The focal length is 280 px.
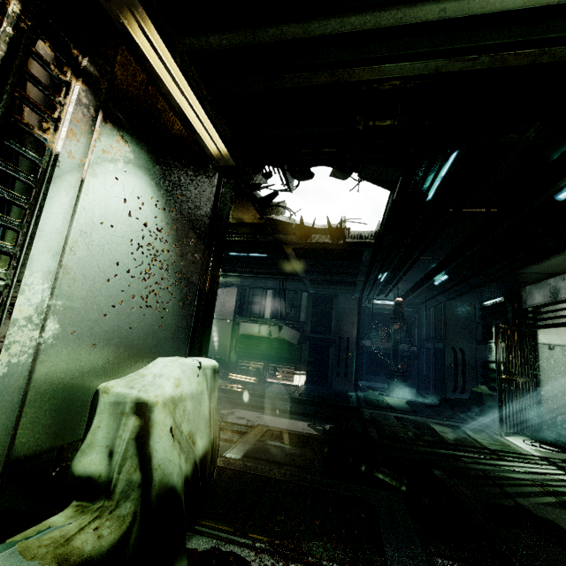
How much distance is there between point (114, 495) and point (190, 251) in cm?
211

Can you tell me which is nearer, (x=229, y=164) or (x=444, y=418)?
(x=229, y=164)

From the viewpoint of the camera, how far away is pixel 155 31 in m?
1.89

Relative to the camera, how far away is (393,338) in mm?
14477

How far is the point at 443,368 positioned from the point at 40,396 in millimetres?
13892

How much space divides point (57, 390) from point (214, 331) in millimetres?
13120

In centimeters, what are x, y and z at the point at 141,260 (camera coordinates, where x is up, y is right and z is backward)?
(18, -114, -227)

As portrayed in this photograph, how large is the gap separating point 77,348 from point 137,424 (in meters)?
0.66

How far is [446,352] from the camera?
12.2 metres

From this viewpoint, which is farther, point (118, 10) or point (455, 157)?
point (455, 157)

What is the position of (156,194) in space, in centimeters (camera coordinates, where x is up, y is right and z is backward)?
(76, -107, -241)

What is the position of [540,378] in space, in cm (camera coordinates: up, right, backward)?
(-286, 769, -845)

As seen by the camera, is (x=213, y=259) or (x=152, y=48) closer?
(x=152, y=48)

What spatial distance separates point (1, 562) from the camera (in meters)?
1.03

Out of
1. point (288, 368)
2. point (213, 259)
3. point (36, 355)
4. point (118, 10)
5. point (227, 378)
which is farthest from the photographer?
point (288, 368)

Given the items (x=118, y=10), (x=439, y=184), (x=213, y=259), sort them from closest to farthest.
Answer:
(x=118, y=10), (x=213, y=259), (x=439, y=184)

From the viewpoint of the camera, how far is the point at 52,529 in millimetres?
1218

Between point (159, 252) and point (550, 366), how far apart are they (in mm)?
11218

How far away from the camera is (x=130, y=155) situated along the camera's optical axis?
210 centimetres

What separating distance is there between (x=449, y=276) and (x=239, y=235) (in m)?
8.09

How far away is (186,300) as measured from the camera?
9.66ft

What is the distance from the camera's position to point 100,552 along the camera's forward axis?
1146 mm

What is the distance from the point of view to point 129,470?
1429 millimetres
